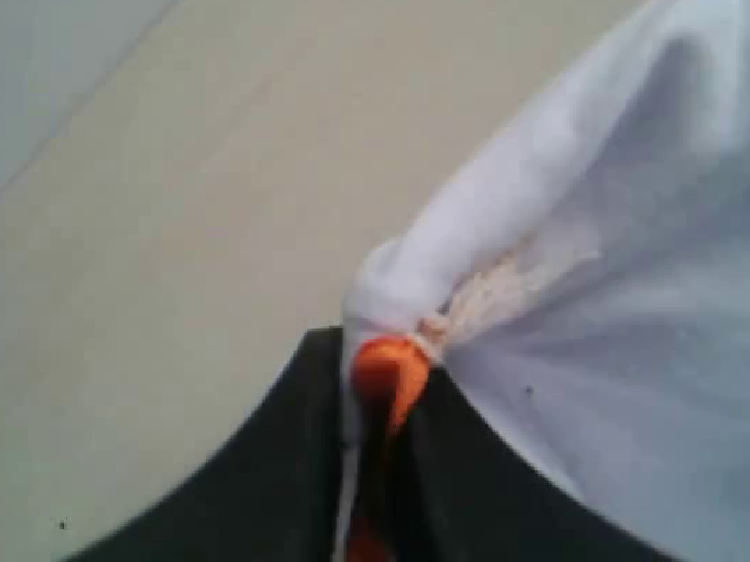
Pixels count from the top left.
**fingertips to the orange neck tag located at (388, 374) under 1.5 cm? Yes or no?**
no

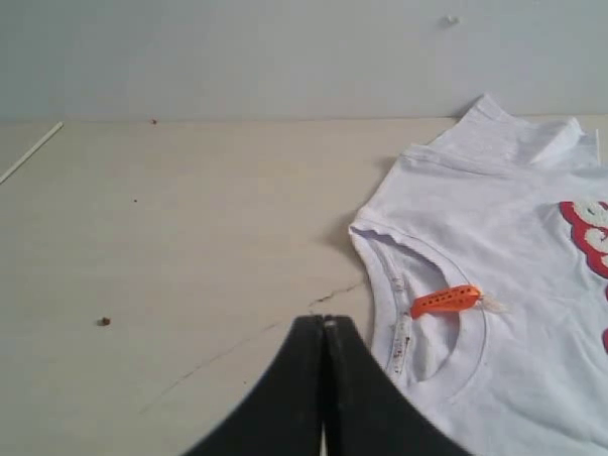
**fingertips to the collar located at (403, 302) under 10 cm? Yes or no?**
no

